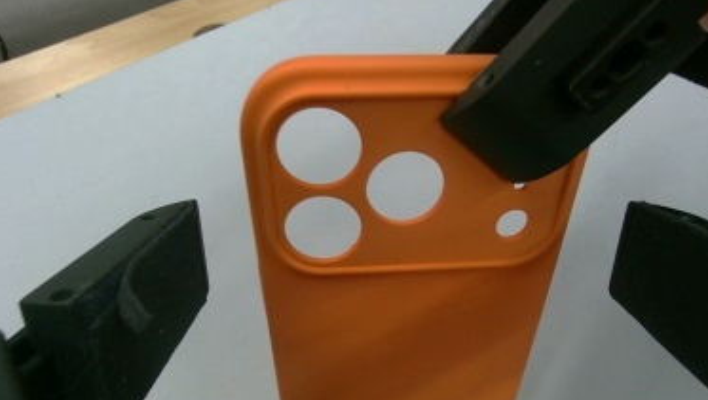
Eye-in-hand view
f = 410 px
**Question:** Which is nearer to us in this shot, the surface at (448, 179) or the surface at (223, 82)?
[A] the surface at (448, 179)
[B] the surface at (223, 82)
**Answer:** A

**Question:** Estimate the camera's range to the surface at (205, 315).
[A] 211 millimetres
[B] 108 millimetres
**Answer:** A

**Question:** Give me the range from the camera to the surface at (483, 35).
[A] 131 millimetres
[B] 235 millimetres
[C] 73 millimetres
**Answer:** C

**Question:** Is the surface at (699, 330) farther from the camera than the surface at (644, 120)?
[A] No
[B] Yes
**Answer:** A

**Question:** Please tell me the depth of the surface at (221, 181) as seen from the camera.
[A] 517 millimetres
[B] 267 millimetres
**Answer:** B

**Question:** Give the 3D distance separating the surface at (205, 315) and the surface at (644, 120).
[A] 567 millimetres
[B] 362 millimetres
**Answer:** B

